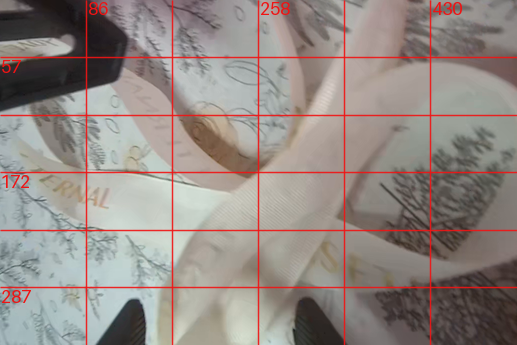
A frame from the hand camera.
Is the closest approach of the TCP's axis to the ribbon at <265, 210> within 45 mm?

yes

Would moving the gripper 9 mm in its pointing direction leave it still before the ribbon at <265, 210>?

yes

